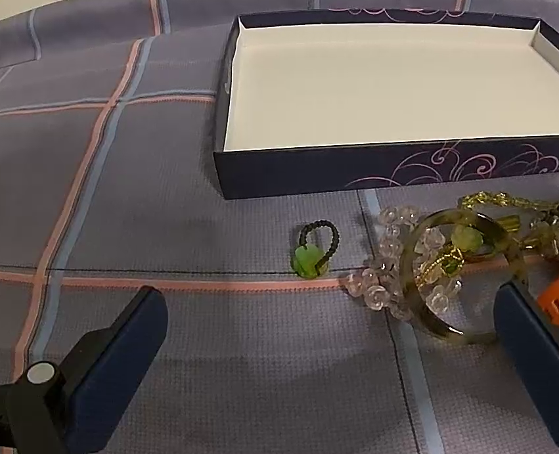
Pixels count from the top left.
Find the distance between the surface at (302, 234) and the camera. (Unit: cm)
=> 18.1
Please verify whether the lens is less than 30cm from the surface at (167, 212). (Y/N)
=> Y
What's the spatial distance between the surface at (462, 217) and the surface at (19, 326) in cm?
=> 22.1
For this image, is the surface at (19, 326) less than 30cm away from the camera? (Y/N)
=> Y
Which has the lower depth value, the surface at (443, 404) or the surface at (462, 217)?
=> surface at (443, 404)
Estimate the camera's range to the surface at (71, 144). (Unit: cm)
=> 25.3
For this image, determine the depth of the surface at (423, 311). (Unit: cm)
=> 15.4
